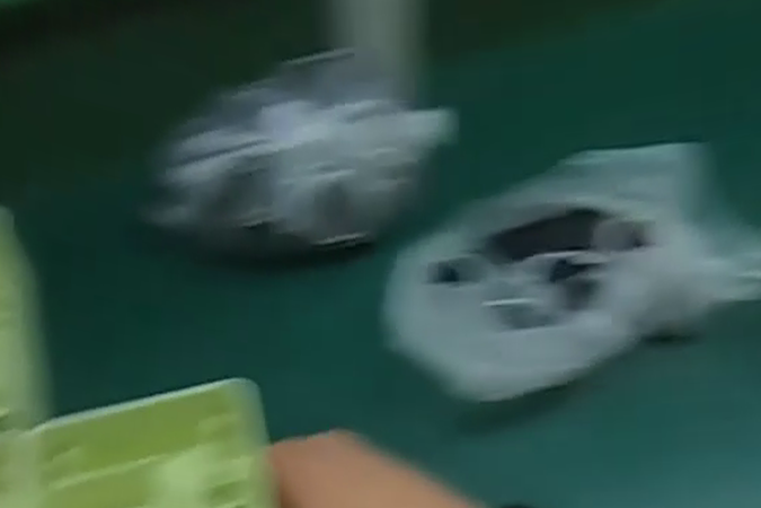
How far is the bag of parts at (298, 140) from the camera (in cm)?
48.8
